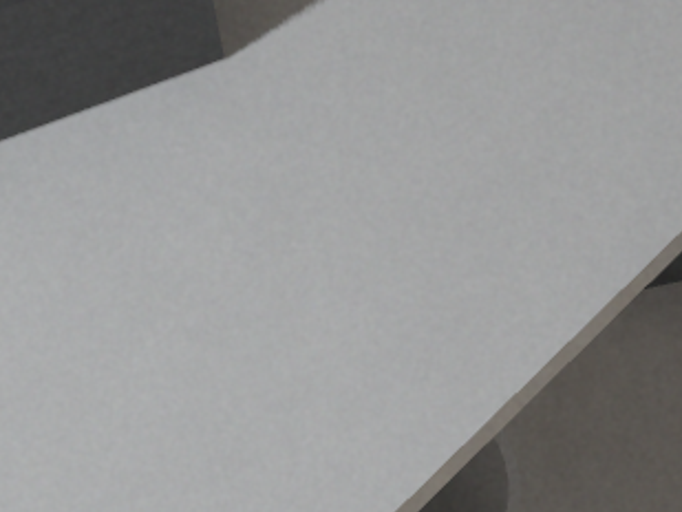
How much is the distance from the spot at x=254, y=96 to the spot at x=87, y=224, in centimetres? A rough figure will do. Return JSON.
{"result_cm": 4}
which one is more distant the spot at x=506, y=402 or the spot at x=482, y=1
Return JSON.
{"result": "spot at x=482, y=1"}
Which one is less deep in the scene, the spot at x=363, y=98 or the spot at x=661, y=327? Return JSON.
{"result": "spot at x=363, y=98"}
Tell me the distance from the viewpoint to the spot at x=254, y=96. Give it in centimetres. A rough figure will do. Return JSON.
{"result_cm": 33}
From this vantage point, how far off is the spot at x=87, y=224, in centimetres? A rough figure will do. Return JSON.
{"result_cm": 32}
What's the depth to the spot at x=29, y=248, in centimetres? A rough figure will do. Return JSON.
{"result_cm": 31}
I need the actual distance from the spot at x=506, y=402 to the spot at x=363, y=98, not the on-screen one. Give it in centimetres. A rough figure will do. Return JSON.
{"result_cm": 7}
